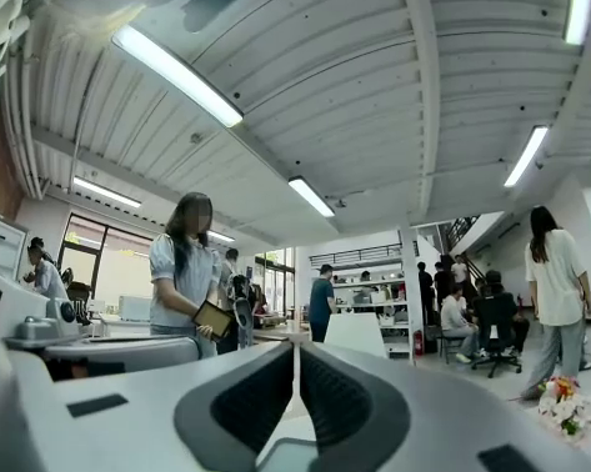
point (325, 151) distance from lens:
2.408 m
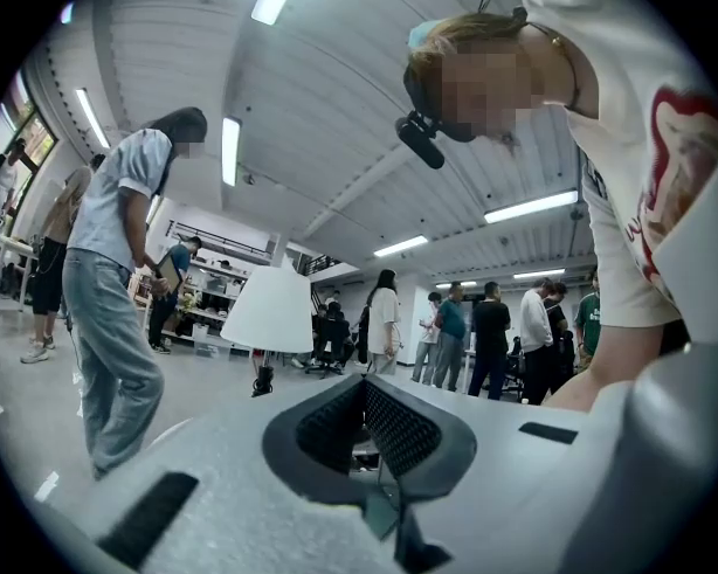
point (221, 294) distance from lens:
2.702 m
